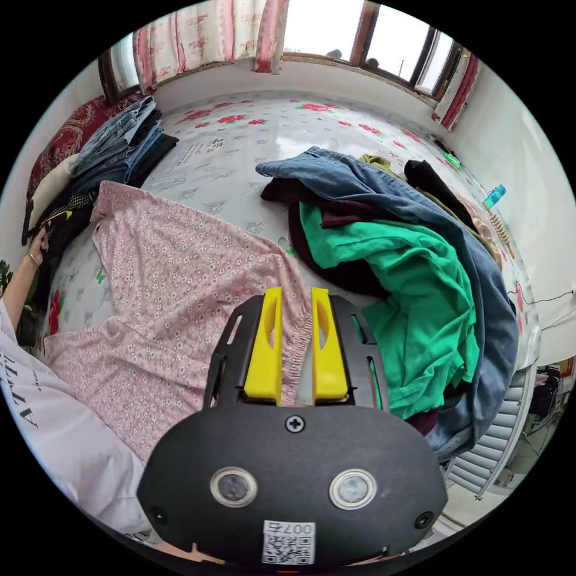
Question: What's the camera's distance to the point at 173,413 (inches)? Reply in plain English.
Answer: I'd say 9.3 inches.

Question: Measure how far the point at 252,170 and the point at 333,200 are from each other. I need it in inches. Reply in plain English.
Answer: roughly 12.6 inches

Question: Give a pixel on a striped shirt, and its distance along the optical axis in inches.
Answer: I can't spot any striped shirt.

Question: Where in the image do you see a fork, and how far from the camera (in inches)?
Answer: There isn't a fork in this view.

